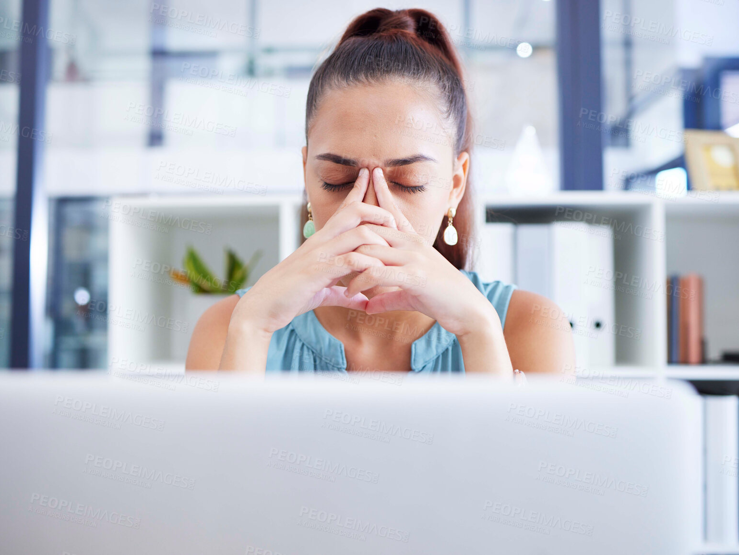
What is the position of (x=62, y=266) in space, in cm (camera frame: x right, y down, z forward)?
(-160, -6, 276)

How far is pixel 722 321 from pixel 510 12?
5.22 ft

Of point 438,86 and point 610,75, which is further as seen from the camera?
point 610,75

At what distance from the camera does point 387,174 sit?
1.00 metres

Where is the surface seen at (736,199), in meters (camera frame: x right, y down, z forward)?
(1.15, -0.25, 1.64)

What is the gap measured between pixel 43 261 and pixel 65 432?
2.35m

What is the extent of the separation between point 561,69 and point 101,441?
2141mm

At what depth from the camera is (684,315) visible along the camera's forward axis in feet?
5.57

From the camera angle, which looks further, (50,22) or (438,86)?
(50,22)

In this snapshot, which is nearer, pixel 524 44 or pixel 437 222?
pixel 437 222

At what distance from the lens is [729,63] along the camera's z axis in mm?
2095

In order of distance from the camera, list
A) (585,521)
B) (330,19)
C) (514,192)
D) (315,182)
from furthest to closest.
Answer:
1. (330,19)
2. (514,192)
3. (315,182)
4. (585,521)

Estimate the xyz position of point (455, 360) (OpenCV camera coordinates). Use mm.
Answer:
(181, 175, 1109)

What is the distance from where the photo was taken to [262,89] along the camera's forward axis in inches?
105

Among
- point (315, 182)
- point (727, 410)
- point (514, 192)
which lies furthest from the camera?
point (514, 192)

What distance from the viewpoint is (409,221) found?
1.02 meters

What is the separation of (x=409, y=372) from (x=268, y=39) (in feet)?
7.24

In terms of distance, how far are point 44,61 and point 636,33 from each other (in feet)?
8.16

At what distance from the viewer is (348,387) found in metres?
0.26

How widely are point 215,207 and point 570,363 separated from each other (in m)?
1.24

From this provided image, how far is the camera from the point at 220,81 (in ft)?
8.87

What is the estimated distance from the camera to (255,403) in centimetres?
26

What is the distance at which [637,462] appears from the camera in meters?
0.26
